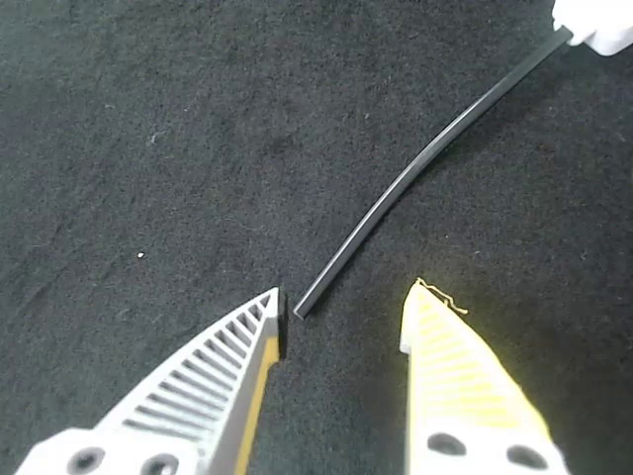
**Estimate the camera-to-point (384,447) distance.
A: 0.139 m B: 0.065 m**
A

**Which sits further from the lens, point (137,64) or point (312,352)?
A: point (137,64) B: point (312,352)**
A

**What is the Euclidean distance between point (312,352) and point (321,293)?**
0.021 m.

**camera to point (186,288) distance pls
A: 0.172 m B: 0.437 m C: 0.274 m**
A

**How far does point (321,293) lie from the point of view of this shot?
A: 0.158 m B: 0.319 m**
A

